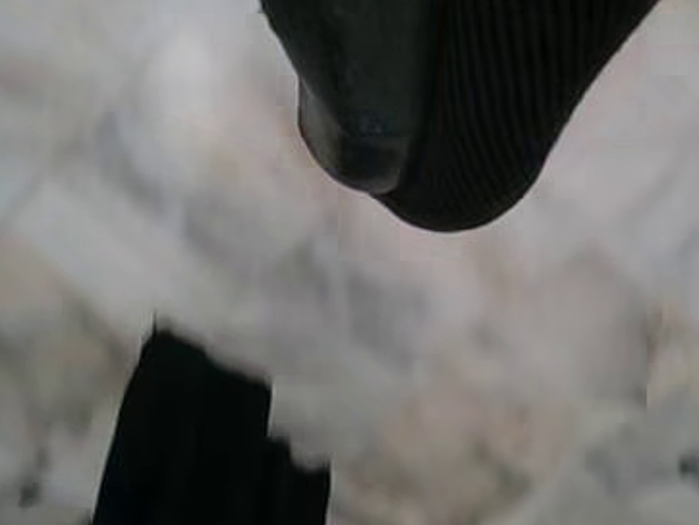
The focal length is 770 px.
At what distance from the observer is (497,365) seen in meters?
1.075

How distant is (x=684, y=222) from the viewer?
0.905 m

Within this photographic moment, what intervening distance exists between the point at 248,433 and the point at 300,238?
23.7cm

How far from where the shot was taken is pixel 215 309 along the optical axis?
1.024 meters

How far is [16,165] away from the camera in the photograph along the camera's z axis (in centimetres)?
90.1

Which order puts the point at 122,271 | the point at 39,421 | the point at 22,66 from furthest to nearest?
the point at 39,421 → the point at 122,271 → the point at 22,66

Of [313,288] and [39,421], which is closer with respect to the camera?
[313,288]

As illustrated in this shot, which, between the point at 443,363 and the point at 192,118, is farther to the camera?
the point at 443,363

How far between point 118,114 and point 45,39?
10.4 centimetres

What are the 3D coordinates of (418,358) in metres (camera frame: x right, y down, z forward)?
(0.096, 0.133, 1.069)

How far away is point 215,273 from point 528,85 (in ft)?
3.078

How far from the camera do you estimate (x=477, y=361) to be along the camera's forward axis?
107.0 centimetres

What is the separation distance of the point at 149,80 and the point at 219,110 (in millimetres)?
78

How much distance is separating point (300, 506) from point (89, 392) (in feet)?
1.210

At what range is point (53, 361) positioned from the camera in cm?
109.7

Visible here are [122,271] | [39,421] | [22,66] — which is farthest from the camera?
[39,421]

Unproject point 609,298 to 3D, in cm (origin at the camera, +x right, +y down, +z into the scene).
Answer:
(33.7, 4.7, 98.5)

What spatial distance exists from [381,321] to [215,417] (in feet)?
0.832

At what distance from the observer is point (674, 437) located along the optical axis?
1.157m

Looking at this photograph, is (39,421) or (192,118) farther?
(39,421)

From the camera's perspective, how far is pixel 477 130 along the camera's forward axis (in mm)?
71

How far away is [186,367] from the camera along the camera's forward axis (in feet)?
2.963

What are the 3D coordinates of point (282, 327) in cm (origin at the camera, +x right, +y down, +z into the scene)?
(-8.7, 8.7, 104.1)
